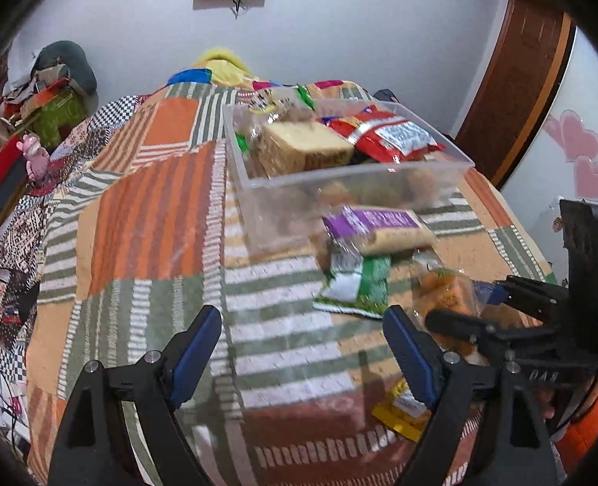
Determine the distance from point <352, 382> to point <494, 252>. Use m.
=> around 0.237 metres
I'd like the distance from the camera to point <360, 357>. Use m.
=> around 0.150 metres
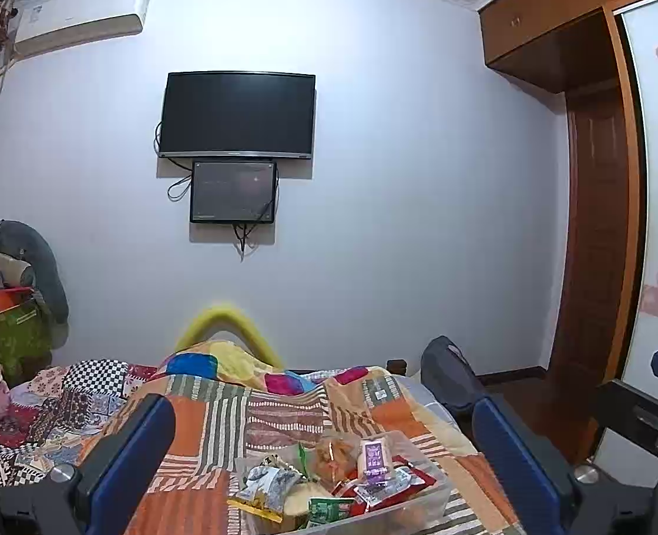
Determine the distance from point <439, 331> to point <35, 293>. Use m.
=> around 2.164 metres
I'd like the distance from the camera to point <35, 293>. Use m.
=> around 1.320 metres
